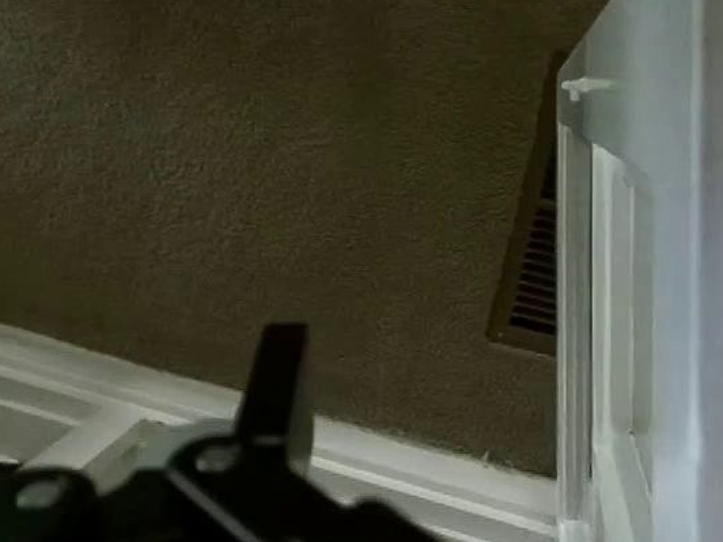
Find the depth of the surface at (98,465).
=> roughly 103.5 cm
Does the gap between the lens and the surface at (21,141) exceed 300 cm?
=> no
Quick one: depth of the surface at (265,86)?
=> roughly 115.5 cm
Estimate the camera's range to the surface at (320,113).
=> roughly 115.0 cm
